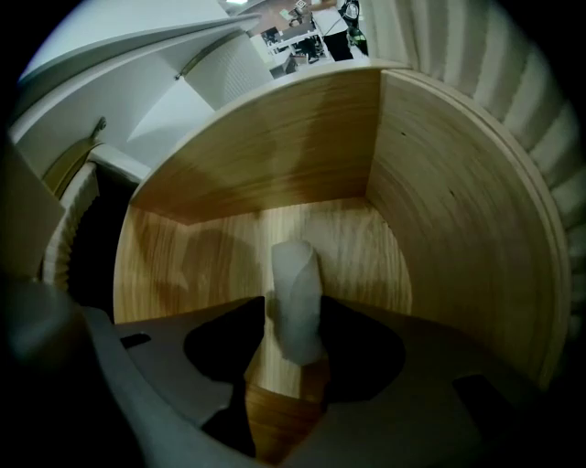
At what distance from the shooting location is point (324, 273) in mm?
112

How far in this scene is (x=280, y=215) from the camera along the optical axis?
0.140 metres

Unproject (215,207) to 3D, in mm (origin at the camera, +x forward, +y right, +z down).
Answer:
(142, -85, -28)

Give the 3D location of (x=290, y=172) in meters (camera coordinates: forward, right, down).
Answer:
(0.090, -0.001, -0.041)

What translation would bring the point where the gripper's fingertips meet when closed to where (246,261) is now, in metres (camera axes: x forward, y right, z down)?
(0.034, -0.041, -0.022)

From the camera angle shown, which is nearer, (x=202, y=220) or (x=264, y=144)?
(x=264, y=144)

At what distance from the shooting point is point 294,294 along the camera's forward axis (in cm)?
8.3

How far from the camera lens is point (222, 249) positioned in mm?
157

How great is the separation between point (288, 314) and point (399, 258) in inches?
3.72

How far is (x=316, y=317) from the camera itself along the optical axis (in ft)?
0.261

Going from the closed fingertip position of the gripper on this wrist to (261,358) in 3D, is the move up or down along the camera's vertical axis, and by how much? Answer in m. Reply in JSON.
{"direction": "down", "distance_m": 0.077}

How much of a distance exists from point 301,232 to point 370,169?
0.254ft

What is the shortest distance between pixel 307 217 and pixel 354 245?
50 mm

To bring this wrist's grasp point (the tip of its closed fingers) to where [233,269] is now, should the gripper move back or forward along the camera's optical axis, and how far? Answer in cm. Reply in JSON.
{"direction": "forward", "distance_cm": 3.8}

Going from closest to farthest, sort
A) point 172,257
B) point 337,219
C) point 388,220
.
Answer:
point 388,220, point 337,219, point 172,257

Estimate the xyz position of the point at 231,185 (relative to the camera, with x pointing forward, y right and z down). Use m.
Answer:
(0.103, -0.049, -0.038)

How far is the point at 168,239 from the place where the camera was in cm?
16.5

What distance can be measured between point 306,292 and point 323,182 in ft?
0.262

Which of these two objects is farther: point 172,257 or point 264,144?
point 172,257

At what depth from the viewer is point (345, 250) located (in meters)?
0.111

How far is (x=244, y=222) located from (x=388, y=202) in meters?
0.142

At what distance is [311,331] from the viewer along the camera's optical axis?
0.077 metres

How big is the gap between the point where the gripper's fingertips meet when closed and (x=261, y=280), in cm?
3.3

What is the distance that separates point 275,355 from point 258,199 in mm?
152

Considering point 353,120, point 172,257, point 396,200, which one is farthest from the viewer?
point 172,257

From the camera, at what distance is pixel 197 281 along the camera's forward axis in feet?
0.526

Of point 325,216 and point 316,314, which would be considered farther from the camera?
point 325,216
